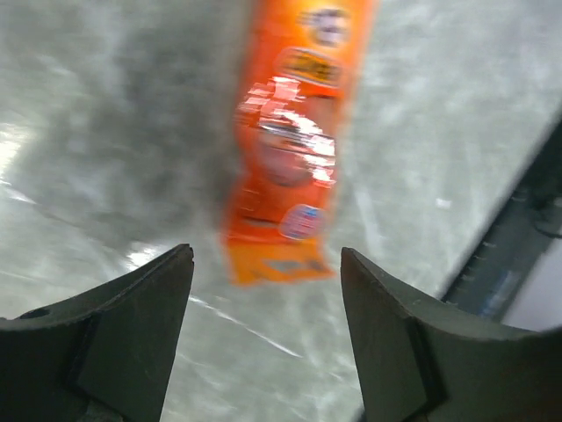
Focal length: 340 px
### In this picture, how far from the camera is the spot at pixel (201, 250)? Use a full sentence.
The spot at pixel (201, 250) lies at roughly 0.197 m from the camera.

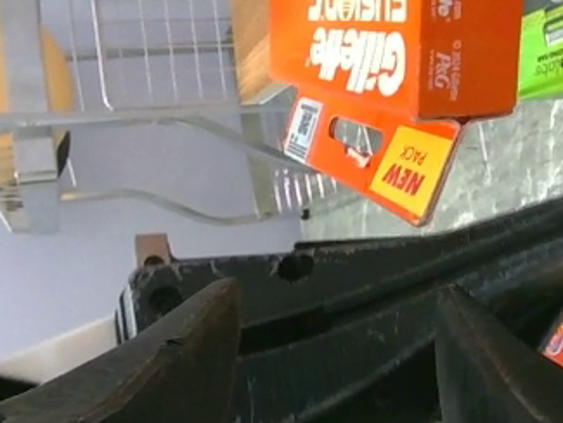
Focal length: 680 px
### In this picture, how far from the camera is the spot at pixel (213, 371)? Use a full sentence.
The spot at pixel (213, 371) lies at roughly 0.122 m from the camera.

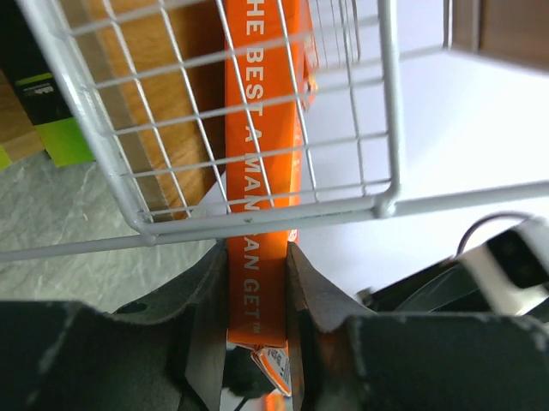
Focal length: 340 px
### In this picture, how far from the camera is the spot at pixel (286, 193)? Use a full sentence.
The spot at pixel (286, 193) lies at roughly 0.105 m from the camera.

